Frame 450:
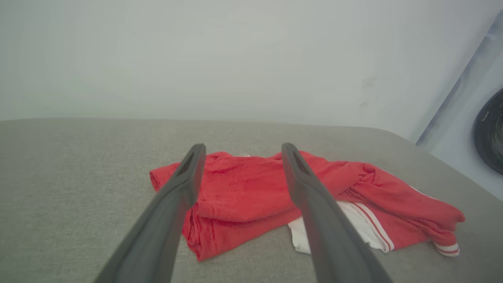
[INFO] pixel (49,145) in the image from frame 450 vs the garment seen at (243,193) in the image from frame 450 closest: The garment seen at (243,193) in the image from frame 450.
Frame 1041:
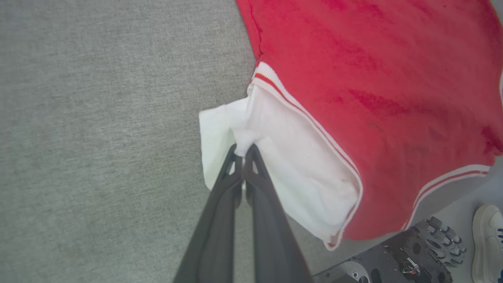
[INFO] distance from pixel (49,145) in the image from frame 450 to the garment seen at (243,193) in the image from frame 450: 12.5 inches.
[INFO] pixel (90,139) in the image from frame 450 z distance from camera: 12.6 inches.
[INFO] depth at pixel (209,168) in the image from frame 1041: 5.3 inches.
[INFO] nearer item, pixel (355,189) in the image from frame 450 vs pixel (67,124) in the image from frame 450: Pixel (355,189) in the image from frame 450.
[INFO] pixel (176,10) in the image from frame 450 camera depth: 19.3 inches.
